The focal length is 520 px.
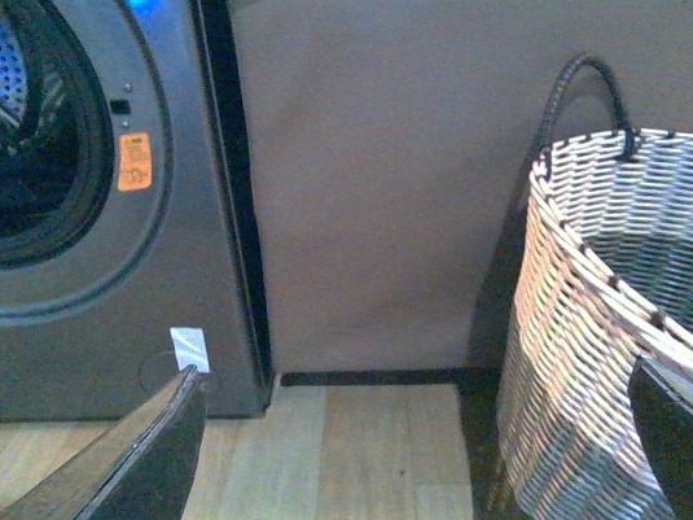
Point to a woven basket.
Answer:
(621, 370)

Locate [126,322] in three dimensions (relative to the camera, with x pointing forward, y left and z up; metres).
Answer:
(0.639, 0.270, -0.076)

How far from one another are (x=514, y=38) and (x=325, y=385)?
56.2cm

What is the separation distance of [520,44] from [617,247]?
0.257m

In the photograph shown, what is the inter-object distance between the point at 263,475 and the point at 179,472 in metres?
0.659

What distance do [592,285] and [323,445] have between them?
0.501 meters

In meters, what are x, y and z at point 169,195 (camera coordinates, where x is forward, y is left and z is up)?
(0.558, 0.190, 0.070)

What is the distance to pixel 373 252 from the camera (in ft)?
1.893

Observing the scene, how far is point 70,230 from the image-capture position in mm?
585

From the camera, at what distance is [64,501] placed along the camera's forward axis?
66mm

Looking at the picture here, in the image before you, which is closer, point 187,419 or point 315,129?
point 187,419

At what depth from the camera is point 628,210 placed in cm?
53.3

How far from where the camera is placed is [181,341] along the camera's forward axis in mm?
644

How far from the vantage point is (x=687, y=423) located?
3.26 inches

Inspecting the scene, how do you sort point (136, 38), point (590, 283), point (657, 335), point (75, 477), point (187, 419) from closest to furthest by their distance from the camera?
point (75, 477) < point (187, 419) < point (657, 335) < point (590, 283) < point (136, 38)

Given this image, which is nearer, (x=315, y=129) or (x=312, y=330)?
(x=315, y=129)

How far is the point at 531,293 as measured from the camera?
43.8cm

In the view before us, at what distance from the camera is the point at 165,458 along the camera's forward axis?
0.271 feet
